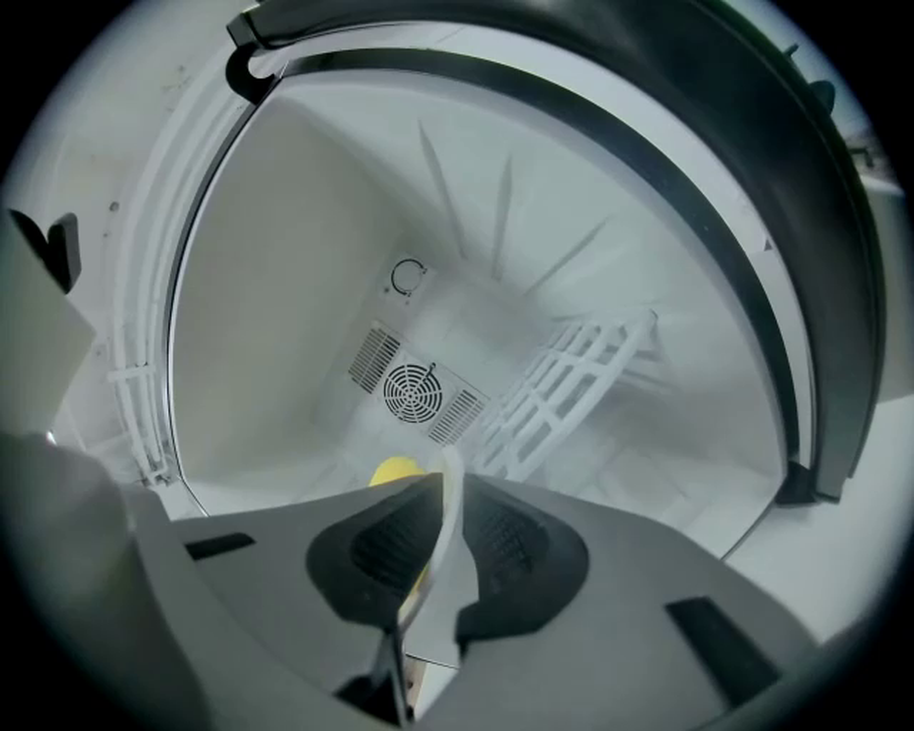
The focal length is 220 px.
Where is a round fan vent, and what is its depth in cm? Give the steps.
Position in the image: (410, 387)
Edges: (413, 364), (413, 423)
Apparent size = 423 - 364 = 59 px
True size ~ 8.1 cm
Depth = focal length * true size / apparent size = 220 * 8.1 / 59 = 30.2 cm
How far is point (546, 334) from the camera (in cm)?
23.6
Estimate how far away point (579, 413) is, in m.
0.091
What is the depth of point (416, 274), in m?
0.257
